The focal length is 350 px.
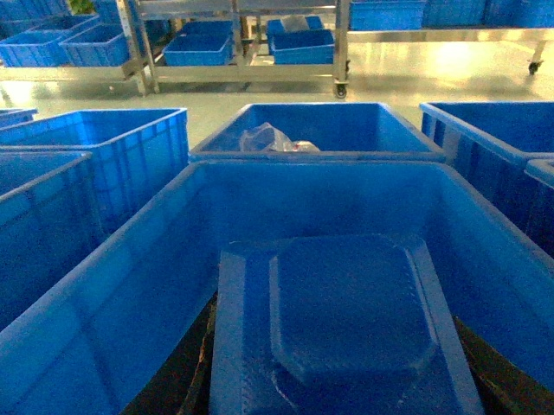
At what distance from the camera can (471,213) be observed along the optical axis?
32.8cm

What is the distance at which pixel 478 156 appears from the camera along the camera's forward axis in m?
0.545

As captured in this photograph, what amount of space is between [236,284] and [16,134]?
2.946 feet

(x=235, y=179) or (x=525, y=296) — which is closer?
(x=525, y=296)

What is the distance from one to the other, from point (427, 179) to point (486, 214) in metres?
0.132

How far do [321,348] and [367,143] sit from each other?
2.837 feet

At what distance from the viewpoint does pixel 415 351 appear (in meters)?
0.062

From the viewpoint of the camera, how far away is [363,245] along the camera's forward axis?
2.95 inches

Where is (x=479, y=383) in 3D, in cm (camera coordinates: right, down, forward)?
(3.6, 3.1, 6.3)

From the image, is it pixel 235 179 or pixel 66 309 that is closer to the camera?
pixel 66 309

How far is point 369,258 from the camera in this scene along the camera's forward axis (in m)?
0.072

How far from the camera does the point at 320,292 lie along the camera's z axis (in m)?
0.067

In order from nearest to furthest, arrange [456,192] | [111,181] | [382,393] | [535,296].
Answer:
[382,393], [535,296], [456,192], [111,181]

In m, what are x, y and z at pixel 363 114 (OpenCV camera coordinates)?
(0.194, -0.249, 0.851)

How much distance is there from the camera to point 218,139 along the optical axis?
1.916ft

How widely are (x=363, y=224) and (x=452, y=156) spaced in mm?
307

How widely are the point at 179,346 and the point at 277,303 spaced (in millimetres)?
22

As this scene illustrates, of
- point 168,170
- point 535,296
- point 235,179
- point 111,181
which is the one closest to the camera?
point 535,296

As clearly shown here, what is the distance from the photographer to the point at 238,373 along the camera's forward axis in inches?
2.40

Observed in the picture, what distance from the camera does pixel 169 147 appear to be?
0.809 m

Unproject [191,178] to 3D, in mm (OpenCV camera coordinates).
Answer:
(-110, -45, 416)

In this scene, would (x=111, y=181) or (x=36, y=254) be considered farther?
(x=111, y=181)

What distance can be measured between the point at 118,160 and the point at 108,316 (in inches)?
16.66
